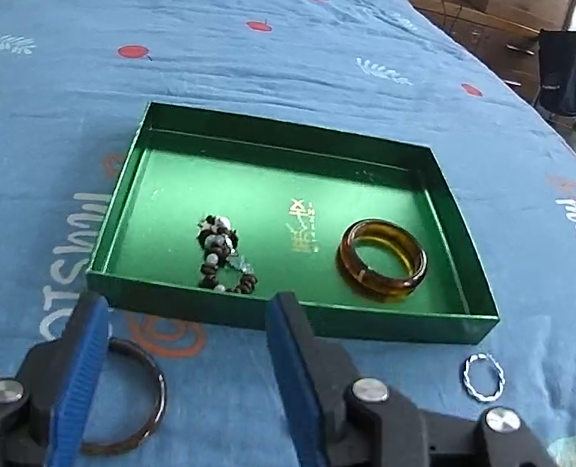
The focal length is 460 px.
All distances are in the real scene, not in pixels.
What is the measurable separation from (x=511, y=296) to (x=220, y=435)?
0.946ft

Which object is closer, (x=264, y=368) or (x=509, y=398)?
(x=264, y=368)

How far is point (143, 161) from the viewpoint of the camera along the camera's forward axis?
1.319ft

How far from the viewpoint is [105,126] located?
1.410ft

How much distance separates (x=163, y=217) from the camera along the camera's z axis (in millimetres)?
362

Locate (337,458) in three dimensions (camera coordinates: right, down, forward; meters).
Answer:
(0.010, 0.039, 0.074)

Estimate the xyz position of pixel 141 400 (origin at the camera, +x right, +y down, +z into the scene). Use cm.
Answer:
(-8.3, 10.3, 25.7)

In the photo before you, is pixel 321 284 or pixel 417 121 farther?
pixel 417 121

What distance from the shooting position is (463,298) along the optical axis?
0.38 meters

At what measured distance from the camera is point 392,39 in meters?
0.86

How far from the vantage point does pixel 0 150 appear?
0.37m

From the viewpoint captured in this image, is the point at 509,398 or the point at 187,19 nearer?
the point at 509,398

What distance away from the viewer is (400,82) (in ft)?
2.27

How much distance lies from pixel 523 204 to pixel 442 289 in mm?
219

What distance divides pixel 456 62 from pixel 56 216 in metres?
0.80

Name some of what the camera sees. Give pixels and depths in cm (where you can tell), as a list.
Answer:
- amber bangle (383,259)
- green tray (481,318): 32.3 cm
- dark beaded bracelet (223,254)
- thin brown bangle (158,410)
- twisted silver ring (483,376)

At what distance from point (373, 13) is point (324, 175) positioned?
69.2 cm

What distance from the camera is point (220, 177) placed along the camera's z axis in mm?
414
